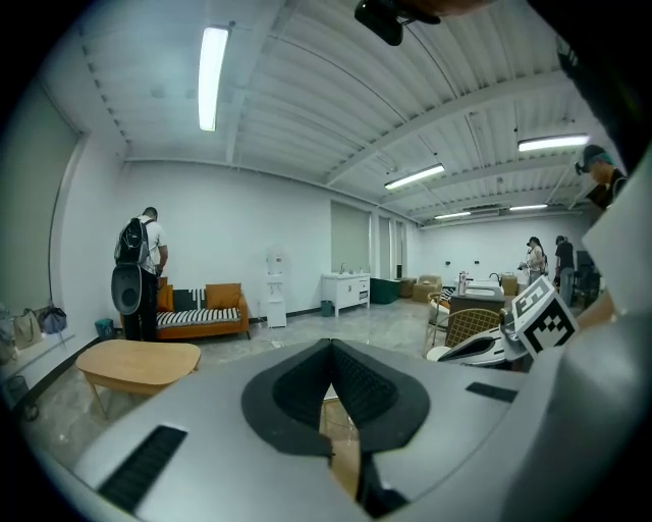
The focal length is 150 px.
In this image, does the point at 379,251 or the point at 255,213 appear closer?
the point at 255,213

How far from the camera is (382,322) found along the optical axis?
2525mm

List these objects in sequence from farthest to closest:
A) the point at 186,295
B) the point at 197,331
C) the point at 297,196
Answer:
1. the point at 297,196
2. the point at 186,295
3. the point at 197,331

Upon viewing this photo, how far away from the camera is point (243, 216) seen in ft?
7.76

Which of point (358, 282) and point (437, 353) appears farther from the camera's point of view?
point (358, 282)

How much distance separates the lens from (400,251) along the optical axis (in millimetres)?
4987

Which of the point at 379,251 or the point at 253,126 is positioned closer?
the point at 253,126

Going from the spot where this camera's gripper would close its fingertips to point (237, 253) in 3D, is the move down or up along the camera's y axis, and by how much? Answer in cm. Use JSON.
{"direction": "up", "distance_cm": 20.7}

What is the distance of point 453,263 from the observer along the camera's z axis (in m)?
4.75

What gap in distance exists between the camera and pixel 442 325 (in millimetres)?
1287

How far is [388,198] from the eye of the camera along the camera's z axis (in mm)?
3883

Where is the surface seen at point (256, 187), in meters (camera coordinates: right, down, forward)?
(-1.302, -1.356, 2.463)

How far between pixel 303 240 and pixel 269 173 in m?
1.44

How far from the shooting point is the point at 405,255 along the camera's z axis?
16.149 feet

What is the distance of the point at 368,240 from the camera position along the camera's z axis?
417.2 cm

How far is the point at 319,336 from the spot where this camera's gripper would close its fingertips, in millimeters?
2203

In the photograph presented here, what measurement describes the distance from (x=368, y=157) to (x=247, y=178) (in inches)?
82.18

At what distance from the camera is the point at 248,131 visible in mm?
1632

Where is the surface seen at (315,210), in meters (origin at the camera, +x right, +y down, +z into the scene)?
(-0.288, -1.099, 3.153)

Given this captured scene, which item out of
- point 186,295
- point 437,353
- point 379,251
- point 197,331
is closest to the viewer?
point 437,353

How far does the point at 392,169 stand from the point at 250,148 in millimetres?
2537

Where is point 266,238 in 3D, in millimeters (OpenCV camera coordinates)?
(-1098, -433, 2589)

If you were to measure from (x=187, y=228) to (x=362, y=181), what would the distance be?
3.51 meters

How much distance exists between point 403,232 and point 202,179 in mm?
5591

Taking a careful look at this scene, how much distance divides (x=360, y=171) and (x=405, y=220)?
120.77 inches

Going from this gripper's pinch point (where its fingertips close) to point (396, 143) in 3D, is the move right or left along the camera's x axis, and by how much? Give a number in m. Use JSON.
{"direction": "right", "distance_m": 0.926}

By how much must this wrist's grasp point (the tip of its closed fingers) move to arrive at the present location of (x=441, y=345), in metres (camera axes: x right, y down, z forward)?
(1.401, 0.980, 1.442)
